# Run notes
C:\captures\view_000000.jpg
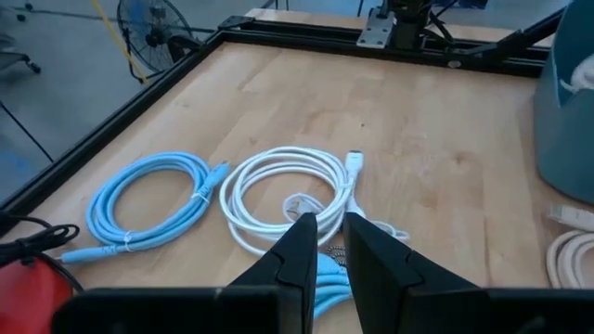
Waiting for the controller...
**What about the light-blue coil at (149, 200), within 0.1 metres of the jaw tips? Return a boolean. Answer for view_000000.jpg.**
false

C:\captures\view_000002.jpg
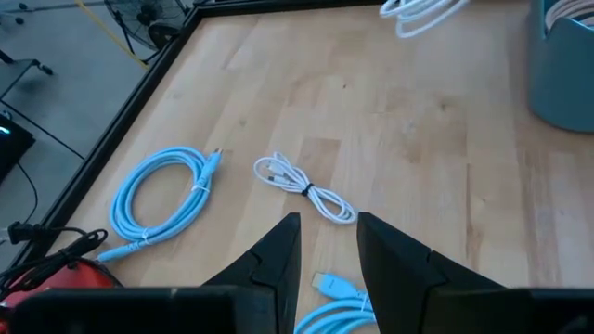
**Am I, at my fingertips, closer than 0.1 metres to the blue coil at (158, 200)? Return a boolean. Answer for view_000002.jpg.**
false

